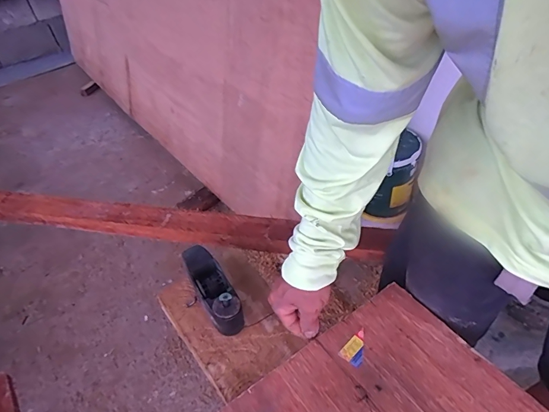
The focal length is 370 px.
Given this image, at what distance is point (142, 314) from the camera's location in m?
1.146

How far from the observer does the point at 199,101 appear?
1.359 metres

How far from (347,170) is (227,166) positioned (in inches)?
37.71

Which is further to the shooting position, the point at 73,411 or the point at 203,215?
the point at 73,411

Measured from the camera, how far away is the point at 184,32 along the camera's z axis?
1315 mm

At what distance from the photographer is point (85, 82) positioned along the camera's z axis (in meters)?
2.387

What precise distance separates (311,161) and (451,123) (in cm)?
16.8

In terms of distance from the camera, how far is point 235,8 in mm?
1021

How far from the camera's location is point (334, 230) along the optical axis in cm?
44.9

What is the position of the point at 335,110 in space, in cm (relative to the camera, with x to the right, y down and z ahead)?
(5.6, -8.7, 34.1)

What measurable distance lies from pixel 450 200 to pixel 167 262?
104.8 centimetres

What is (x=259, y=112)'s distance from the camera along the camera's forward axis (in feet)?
3.645

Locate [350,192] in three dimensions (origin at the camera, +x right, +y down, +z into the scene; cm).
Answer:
(8.3, -1.5, 41.1)

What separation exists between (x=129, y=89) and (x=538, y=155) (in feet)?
6.588

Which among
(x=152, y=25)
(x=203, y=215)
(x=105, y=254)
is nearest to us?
(x=203, y=215)

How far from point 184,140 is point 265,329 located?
44.55 inches

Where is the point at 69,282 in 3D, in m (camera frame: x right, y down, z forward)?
(-0.695, 0.261, 1.271)

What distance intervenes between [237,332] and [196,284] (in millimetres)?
90

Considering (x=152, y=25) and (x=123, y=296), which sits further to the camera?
(x=152, y=25)

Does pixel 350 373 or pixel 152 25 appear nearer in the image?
pixel 350 373

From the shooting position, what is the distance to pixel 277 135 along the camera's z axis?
1102 mm

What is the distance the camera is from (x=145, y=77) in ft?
5.612

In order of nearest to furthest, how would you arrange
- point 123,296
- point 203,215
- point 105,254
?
point 203,215, point 123,296, point 105,254
